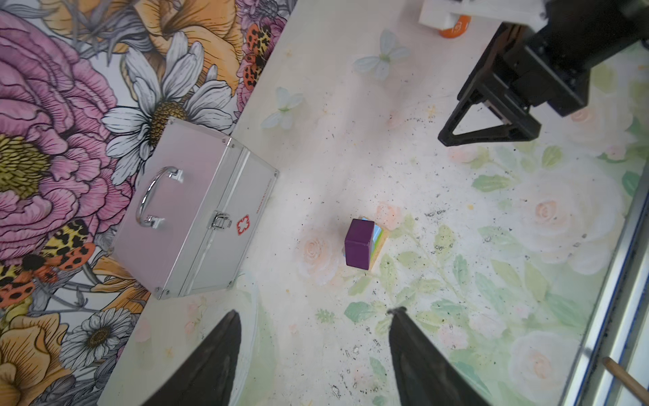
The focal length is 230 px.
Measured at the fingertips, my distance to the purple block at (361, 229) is 211 millimeters.
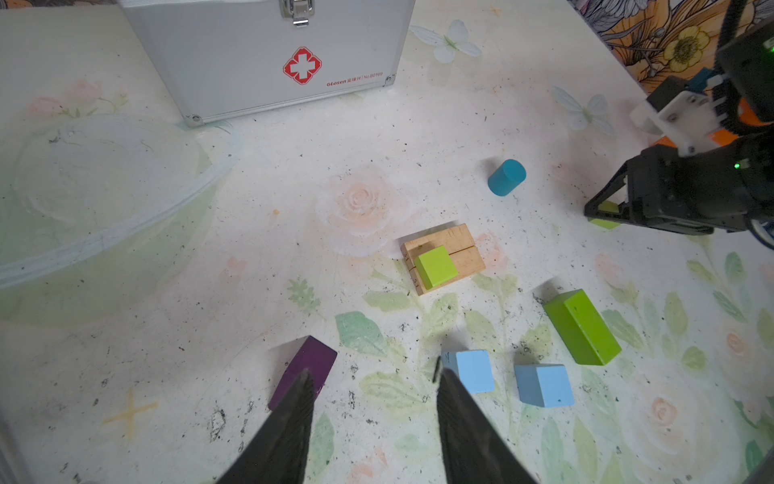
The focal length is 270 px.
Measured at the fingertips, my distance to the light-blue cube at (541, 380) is 209 millimeters.
